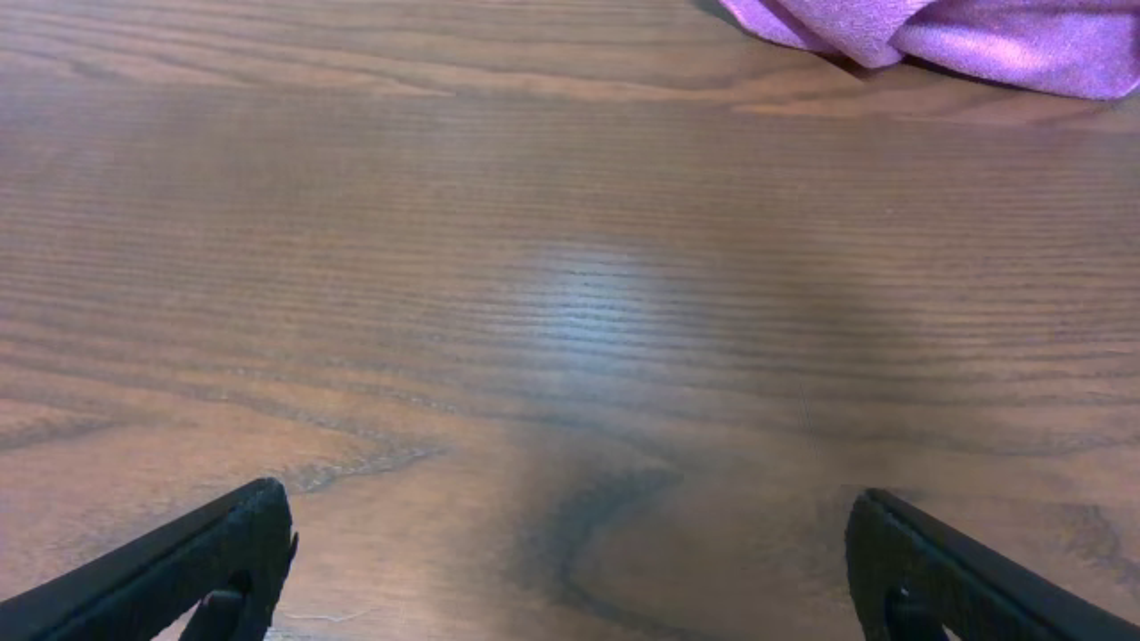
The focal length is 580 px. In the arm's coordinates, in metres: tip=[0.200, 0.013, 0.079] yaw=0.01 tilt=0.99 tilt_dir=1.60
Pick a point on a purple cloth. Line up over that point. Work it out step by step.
Purple cloth: at (1046, 45)
Where the gripper would land: (573, 598)
Gap right in the picture: about 0.216 m
Gap up in the picture: about 0.225 m
Picture right, in the arm's axes = (cos(yaw), sin(yaw)) = (cos(0.01), sin(0.01)) = (1.000, 0.010)
Picture up, in the arm's axes = (-sin(yaw), cos(yaw)) = (-0.010, 1.000)
Move = gap right * picture right + gap up * picture up = 0.216 * (1.000, 0.010) + 0.225 * (-0.010, 1.000) = (0.214, 0.227) m
Goal = tip + move = (0.200, 0.013) + (0.214, 0.227) = (0.414, 0.240) m
Length of the move = sqrt(0.214^2 + 0.227^2) = 0.312 m
Already lined up (within 0.02 m)? 0.312 >= 0.02, so no
